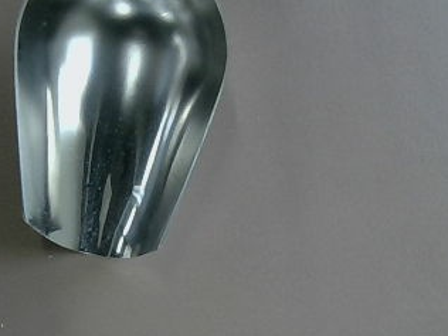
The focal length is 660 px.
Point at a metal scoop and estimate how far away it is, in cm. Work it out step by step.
Location: (116, 109)
Edges: (14, 77), (223, 77)
Apparent size = 223 − 14 = 209 px
Actual size ≈ 9.5 cm
Distance from the camera = focal length × actual size ÷ apparent size = 660 × 9.5 ÷ 209 = 30.0 cm
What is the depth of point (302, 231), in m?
0.339
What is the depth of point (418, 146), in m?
0.338
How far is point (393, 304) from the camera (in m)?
0.340
